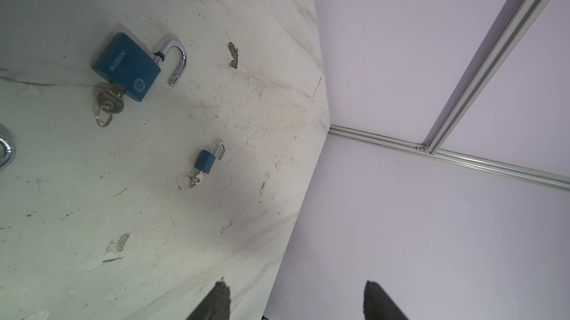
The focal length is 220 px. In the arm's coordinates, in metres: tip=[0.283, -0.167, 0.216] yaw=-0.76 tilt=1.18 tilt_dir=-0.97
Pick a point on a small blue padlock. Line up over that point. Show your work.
Small blue padlock: pixel (204, 163)
Where the gripper would land: (35, 175)
Gap right in the picture ≈ 0.128 m
Gap up in the picture ≈ -0.073 m (as if seen from straight overhead; perspective puts the point's pixel above the landing spot)
Picture right, in the arm's axes = (cos(yaw), sin(yaw)) = (cos(-0.76), sin(-0.76)) = (0.725, -0.689)
Picture up, in the arm's axes = (-sin(yaw), cos(yaw)) = (0.689, 0.725)
Move = gap right × picture right + gap up × picture up = 0.128 × (0.725, -0.689) + (-0.073) × (0.689, 0.725) = (0.043, -0.141) m
Target = tip + move = (0.283, -0.167) + (0.043, -0.141) = (0.326, -0.308) m
Length of the move = √(0.043² + (-0.141)²) = 0.147 m
Lined up before moving (within 0.02 m)? 0.147 ≥ 0.02, so no
